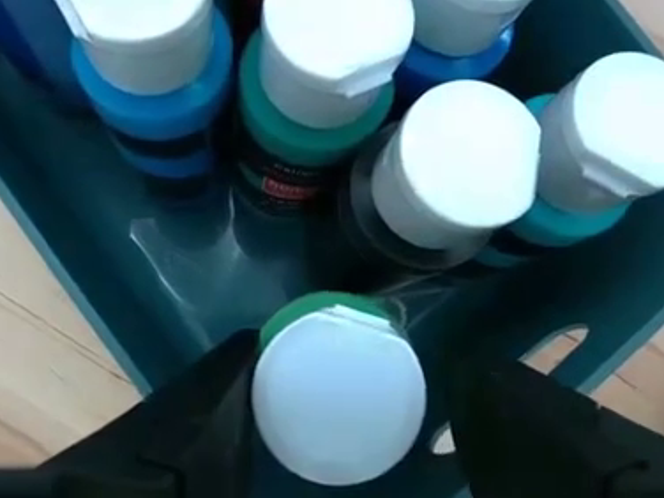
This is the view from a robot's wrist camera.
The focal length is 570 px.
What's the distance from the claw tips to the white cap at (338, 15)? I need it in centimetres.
The distance from the fingertips to the white cap at (338, 15) is 6.2 centimetres.

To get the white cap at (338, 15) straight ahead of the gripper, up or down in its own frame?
To aim directly at the white cap at (338, 15), the end effector must shift, in its own frame, up.

